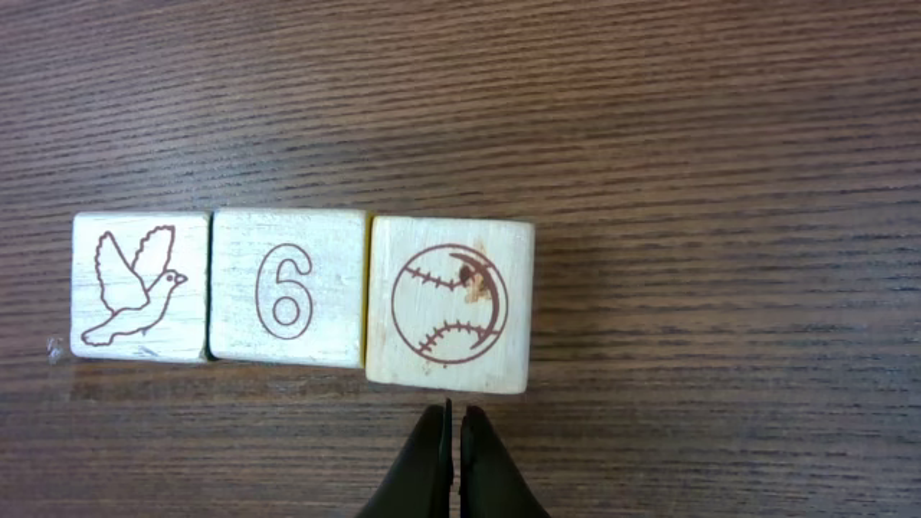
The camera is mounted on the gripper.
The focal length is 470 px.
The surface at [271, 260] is 1.2 inches above the tabletop.
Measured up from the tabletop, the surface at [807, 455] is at 0.0 inches.
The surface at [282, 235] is 1.2 inches above the tabletop.
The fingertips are 0.7 inches off the tabletop.
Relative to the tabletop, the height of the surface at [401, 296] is 1.2 inches.
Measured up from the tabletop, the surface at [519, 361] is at 1.2 inches.
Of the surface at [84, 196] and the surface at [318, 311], the surface at [318, 311] is higher.
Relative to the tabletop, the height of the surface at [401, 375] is 1.2 inches.
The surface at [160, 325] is 1.3 inches above the tabletop.
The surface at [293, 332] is 1.2 inches above the tabletop.
